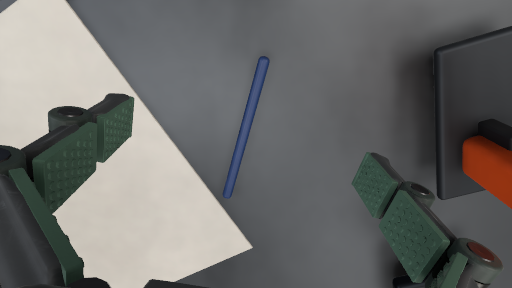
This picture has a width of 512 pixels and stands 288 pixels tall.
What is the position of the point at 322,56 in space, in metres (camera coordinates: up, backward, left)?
(0.091, -0.295, -0.069)

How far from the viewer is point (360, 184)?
0.565 ft

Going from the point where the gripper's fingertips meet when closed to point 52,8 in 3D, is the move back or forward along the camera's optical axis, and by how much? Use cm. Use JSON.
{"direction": "forward", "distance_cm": 9.7}

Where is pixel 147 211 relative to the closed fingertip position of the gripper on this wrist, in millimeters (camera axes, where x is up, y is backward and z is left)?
(-88, -201, 139)

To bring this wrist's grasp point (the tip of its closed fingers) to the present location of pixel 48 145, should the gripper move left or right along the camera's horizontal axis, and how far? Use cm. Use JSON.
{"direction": "left", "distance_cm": 7.0}

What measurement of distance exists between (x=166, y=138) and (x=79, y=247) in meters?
0.217

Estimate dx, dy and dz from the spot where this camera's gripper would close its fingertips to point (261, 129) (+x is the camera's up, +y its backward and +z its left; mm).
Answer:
(17, -158, -9)

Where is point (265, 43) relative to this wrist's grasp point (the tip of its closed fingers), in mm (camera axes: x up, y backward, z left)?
(102, -118, -12)

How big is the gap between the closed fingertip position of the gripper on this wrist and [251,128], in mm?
158

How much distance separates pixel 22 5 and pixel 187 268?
0.366 metres

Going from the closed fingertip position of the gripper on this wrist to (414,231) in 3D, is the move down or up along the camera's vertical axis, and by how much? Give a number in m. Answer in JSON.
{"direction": "down", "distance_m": 0.038}

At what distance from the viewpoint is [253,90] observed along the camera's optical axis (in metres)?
0.299

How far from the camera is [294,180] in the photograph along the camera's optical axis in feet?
1.178

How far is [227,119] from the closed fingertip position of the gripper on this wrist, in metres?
0.157

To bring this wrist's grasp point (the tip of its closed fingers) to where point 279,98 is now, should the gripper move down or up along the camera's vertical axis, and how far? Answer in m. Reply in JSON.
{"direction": "up", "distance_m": 0.050}

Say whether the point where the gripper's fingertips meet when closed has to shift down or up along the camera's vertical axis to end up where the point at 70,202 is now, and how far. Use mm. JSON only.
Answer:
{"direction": "down", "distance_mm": 75}

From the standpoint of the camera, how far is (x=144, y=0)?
26.9cm

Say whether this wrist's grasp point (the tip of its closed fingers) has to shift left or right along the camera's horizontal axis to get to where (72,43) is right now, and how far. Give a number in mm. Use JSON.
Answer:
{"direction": "left", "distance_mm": 179}

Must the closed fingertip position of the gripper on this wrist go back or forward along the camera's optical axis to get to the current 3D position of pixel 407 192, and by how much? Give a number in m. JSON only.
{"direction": "back", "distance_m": 0.031}

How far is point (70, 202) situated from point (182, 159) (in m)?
0.161
